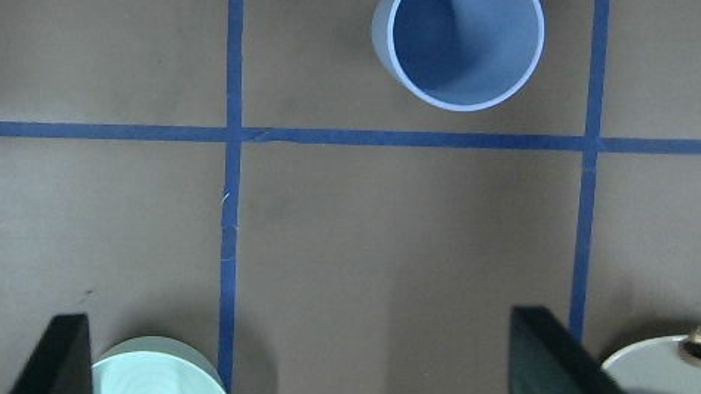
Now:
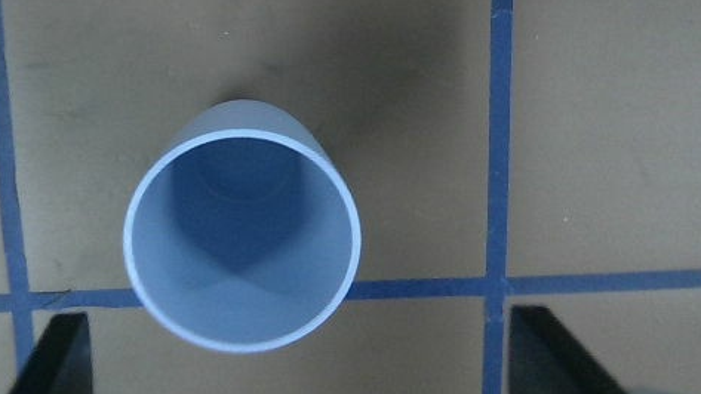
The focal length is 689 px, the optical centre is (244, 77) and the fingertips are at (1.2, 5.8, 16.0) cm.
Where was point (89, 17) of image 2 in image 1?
out of view
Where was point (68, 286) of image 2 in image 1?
[271, 124]
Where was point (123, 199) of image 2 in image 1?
[319, 58]
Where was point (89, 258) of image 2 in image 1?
[288, 103]
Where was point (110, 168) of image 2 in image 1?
[312, 34]
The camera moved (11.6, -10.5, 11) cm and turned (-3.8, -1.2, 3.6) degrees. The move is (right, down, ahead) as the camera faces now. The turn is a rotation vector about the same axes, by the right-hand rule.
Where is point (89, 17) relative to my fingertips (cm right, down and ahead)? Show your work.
Same point in image 1: out of view, so can't triangulate
Depth ≈ 32.1 cm
Right of the camera = (x - centre x) · depth / focal length = (89 - 244) · 32.1 / 689 = -7.2 cm
Down from the camera = (y - centre y) · depth / focal length = (17 - 77) · 32.1 / 689 = -2.8 cm
Offset = (right, down, depth) - fingertips = (-7.2, -2.8, 32.1) - (1.2, 5.8, 16.0) = (-8.4, -8.6, 16.1) cm
Would closing now pinch that exact spot? no
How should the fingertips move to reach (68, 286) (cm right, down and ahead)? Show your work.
Same point in image 1: (271, 124)
Lens distortion: small
Without the rotation = (271, 124) rotated by (3.8, 1.2, -3.6) degrees = (287, 76)
Disparity in x = 287 - 68 = 219 px
Pixels from centre = 287 - 244 = 43 px
Depth = (focal length · move right - pixels from centre · move ahead) / disparity = (689 · 11.6 - 43 · 11) / 219 = (7992.4 - 473) / 219 = 7519.4 / 219 = 34.3 cm
Right of the camera = (x - centre x) · depth / focal length = (68 - 244) · 34.3 / 689 = -8.8 cm
Down from the camera = (y - centre y) · depth / focal length = (286 - 77) · 34.3 / 689 = 10.4 cm
Offset = (right, down, depth) - fingertips = (-8.8, 10.4, 34.3) - (1.2, 5.8, 16.0) = (-10.0, 4.6, 18.3) cm
Would closing now pinch that exact spot? no
